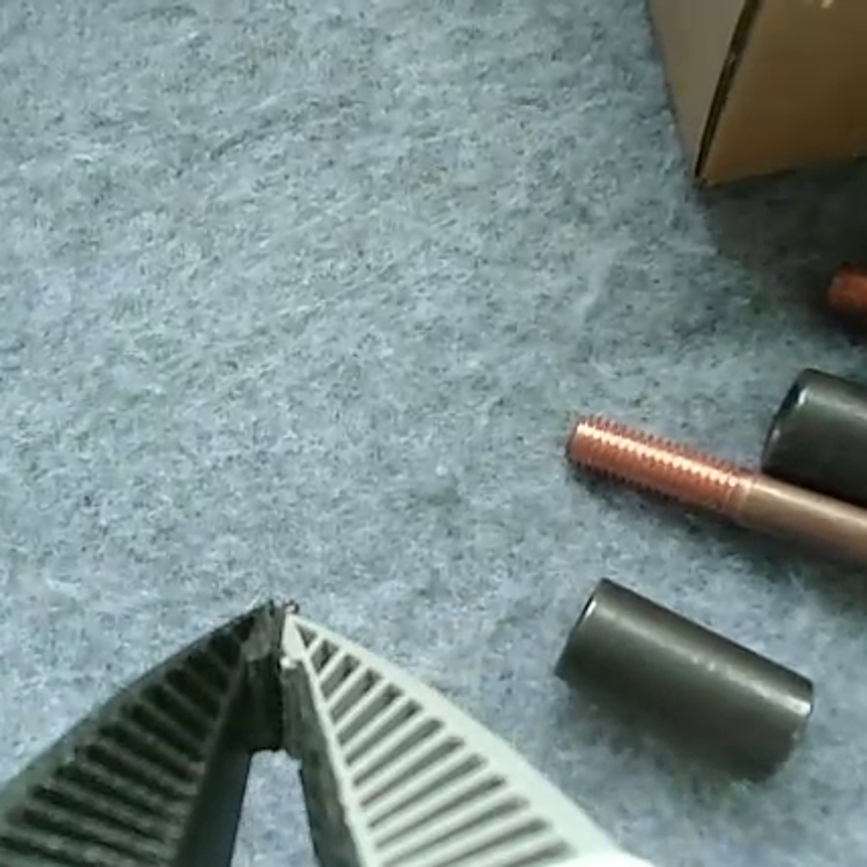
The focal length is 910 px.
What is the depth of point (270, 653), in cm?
12.1
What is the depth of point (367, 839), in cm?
8.7
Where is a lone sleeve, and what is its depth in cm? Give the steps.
Pixel: (685, 675)
Edges: (666, 721), (712, 630)
Size in pixels = √((712 - 666)² + (721 - 630)²) = 102 px
Physical size ≈ 1.5 cm
Distance = focal length · physical size / size in pixels = 910 · 1.5 / 102 = 13.4 cm
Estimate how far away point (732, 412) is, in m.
0.159
